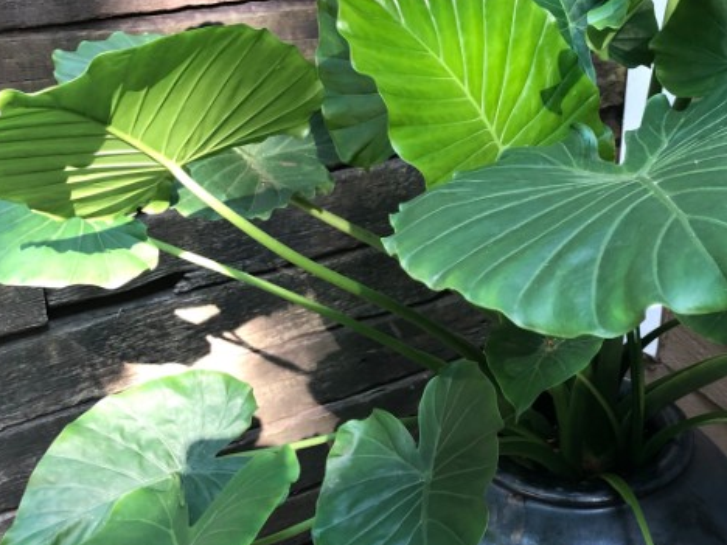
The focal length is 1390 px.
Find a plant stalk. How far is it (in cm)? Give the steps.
Pixel: (326, 272)
Opposite edges: (168, 166), (479, 356)
Size in pixels = sqrt((479 - 168)^2 + (356 - 166)^2) = 364 px
Physical size: about 42.9 cm
Distance = focal length * physical size / size in pixels = 1390 * 42.9 / 364 = 163.8 cm
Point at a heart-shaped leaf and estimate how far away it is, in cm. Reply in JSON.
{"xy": [645, 208], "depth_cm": 115.6}
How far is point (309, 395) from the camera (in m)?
2.36
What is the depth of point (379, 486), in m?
1.49
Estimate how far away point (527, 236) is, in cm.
116.3
